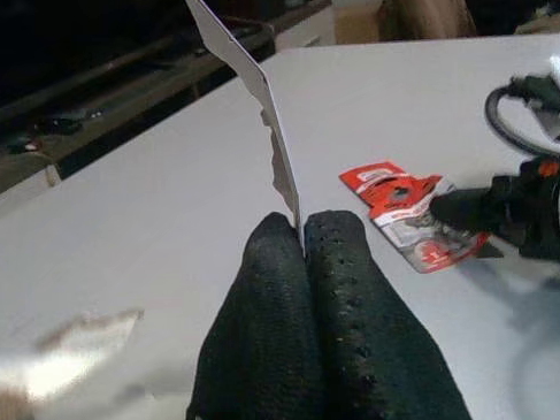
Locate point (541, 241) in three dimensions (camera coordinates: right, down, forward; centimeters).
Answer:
(14.0, 1.7, 25.8)

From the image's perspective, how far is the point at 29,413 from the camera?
0.274 m

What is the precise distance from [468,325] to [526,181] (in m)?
0.088

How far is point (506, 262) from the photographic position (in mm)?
313

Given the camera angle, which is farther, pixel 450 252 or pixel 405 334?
pixel 450 252

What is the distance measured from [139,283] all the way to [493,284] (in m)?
0.253

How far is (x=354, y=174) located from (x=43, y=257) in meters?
0.302

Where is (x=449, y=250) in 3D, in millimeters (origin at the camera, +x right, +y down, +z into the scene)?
(118, 28, 334)

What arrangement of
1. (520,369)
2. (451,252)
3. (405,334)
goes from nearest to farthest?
(405,334) → (520,369) → (451,252)

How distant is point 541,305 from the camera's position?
27.9 centimetres

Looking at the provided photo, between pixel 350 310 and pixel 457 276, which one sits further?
pixel 457 276

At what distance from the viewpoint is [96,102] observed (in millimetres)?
1166

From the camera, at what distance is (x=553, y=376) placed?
241mm

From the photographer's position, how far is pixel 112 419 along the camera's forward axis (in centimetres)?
26.2

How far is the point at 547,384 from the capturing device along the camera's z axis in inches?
9.39

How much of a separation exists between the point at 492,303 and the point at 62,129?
1.003 m

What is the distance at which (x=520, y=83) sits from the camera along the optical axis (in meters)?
0.252

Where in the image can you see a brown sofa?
(428, 4)
